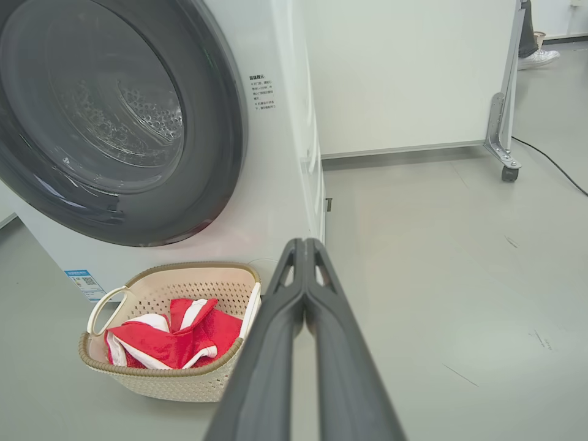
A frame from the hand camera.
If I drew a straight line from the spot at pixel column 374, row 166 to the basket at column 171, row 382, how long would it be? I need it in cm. 98.1 centimetres
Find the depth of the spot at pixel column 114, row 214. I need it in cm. 51.9 centimetres
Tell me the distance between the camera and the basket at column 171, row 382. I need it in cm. 42.0 centimetres
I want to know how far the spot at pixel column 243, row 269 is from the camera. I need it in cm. 55.0 centimetres
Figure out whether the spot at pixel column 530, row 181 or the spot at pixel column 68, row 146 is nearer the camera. the spot at pixel column 68, row 146
